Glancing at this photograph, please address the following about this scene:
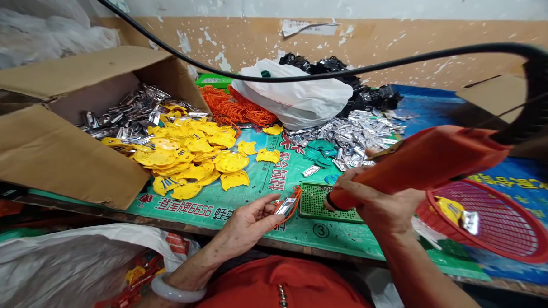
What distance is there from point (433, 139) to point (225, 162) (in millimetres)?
363

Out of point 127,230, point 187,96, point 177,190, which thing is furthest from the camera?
point 187,96

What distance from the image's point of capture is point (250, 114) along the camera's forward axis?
0.463 m

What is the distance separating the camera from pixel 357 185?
165 millimetres

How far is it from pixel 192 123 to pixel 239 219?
39.8 cm

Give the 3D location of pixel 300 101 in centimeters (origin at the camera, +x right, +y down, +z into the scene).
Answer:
(7.1, -18.7, 38.8)

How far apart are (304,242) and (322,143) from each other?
33.3 cm

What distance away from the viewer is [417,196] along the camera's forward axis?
0.538 feet

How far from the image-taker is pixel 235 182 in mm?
354

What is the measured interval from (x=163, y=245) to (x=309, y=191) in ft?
1.011

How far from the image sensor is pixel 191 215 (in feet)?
0.971

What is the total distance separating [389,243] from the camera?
0.175 metres

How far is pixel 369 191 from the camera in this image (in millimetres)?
156

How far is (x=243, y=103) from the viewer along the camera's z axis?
518mm

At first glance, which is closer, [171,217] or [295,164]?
[171,217]

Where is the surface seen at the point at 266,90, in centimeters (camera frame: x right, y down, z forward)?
(-2.3, -23.5, 39.9)

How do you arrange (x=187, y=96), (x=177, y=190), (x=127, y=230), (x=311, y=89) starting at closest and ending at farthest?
(x=127, y=230) → (x=177, y=190) → (x=311, y=89) → (x=187, y=96)

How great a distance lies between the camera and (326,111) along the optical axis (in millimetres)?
417

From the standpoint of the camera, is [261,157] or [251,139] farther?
[251,139]

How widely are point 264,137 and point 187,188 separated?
0.295 meters

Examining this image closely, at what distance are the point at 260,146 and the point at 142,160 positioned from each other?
292 mm

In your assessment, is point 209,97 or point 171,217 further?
point 209,97

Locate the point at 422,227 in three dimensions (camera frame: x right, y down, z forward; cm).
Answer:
(27.1, 18.0, 27.2)
